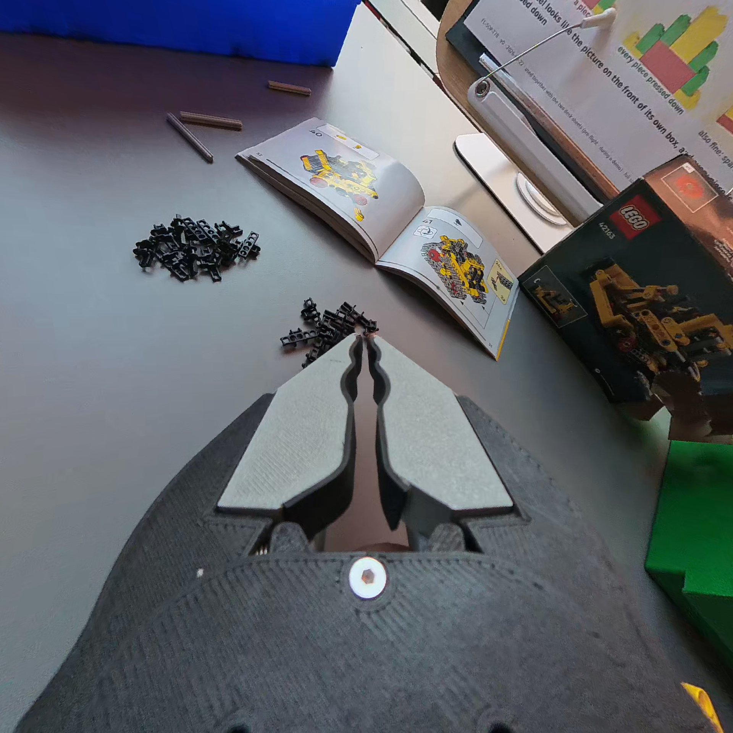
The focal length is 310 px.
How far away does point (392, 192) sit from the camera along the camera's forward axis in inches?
9.56

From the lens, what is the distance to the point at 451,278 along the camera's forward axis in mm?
232

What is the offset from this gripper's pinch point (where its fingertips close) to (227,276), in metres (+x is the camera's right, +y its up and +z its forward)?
(-0.079, 0.037, 0.022)

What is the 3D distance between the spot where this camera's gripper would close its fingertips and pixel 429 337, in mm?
82

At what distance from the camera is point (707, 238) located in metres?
0.172

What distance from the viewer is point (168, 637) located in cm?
4.3

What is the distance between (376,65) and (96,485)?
1.548 ft

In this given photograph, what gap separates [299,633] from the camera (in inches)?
1.72

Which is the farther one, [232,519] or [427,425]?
[427,425]

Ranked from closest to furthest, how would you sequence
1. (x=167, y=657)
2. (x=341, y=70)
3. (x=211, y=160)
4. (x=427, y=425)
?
(x=167, y=657) → (x=427, y=425) → (x=211, y=160) → (x=341, y=70)

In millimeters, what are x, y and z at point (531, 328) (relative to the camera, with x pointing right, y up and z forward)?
(147, 34, 274)

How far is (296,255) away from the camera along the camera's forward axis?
0.201 m

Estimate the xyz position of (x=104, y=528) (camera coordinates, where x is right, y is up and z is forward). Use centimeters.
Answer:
(-9.7, -6.0, 11.4)

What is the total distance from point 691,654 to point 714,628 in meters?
0.041

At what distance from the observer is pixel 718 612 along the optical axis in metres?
0.172

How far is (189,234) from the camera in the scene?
17.1 cm

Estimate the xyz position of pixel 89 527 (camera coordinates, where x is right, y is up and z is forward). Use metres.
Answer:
(-0.102, -0.059, 0.113)

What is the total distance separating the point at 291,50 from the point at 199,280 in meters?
0.258

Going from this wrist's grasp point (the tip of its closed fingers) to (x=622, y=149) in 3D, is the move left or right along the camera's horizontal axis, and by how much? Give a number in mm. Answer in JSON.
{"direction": "right", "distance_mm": 204}

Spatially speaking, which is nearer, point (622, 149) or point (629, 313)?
point (629, 313)

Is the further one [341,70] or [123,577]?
[341,70]

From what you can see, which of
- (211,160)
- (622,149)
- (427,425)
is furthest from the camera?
(622,149)

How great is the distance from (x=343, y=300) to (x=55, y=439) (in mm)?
152

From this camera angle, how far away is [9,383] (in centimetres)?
12.0

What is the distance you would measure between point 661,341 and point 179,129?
0.354m

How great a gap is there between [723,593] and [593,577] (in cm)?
20.9

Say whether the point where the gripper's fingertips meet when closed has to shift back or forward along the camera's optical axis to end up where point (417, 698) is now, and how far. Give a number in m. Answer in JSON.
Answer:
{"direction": "back", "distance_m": 0.114}
